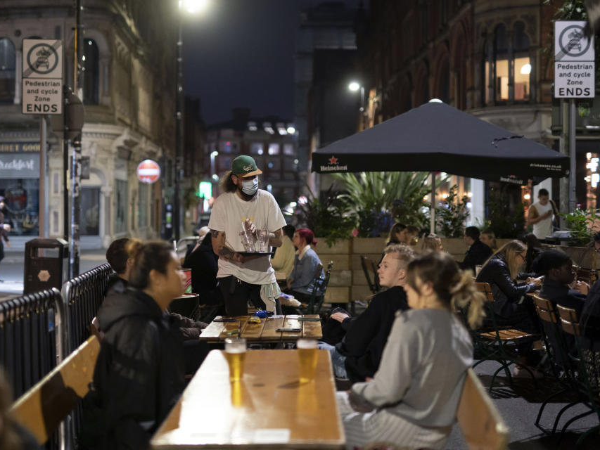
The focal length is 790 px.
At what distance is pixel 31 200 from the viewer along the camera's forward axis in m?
34.1

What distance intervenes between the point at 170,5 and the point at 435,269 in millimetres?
60491

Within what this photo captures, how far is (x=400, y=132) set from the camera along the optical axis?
33.6 ft

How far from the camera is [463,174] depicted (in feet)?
31.6

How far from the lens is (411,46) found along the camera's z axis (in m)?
41.9

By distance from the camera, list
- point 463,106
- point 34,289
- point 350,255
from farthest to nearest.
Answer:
point 463,106 > point 350,255 > point 34,289

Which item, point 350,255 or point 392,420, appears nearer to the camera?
point 392,420

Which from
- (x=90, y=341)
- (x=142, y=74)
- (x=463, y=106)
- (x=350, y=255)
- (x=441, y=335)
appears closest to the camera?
(x=441, y=335)

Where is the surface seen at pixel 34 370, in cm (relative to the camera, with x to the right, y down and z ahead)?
(-158, 86, 464)

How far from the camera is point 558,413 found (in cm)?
696

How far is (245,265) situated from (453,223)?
27.2 feet

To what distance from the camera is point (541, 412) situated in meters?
6.79

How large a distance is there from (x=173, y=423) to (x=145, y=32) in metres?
45.8

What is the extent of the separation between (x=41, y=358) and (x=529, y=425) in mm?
4251

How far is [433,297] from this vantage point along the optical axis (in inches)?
150

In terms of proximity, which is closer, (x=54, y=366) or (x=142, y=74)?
(x=54, y=366)

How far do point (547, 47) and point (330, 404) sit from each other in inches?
685

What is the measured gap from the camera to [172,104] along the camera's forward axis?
208ft

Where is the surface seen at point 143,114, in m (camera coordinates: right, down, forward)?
(-9.15, -6.45, 45.84)

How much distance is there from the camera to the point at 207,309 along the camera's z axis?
31.2 ft

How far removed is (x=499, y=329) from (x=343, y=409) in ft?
16.6

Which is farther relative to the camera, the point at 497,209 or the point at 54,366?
the point at 497,209

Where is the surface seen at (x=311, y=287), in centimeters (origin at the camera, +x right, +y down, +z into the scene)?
(17, 88, 1104)
